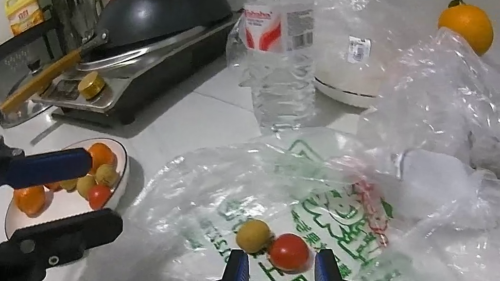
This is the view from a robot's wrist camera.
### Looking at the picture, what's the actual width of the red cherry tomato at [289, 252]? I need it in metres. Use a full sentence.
The width of the red cherry tomato at [289, 252] is 0.029 m.

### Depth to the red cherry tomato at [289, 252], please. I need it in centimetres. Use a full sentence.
Looking through the camera, the red cherry tomato at [289, 252] is about 20.6 cm away.

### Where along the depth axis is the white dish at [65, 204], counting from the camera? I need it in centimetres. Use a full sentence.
The estimated depth of the white dish at [65, 204] from the camera is 27.6 cm.

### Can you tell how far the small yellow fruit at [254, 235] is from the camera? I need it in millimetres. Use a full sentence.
The small yellow fruit at [254, 235] has a depth from the camera of 221 mm.

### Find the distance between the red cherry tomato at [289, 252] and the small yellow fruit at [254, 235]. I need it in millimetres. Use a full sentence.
The direct distance between the red cherry tomato at [289, 252] and the small yellow fruit at [254, 235] works out to 31 mm.

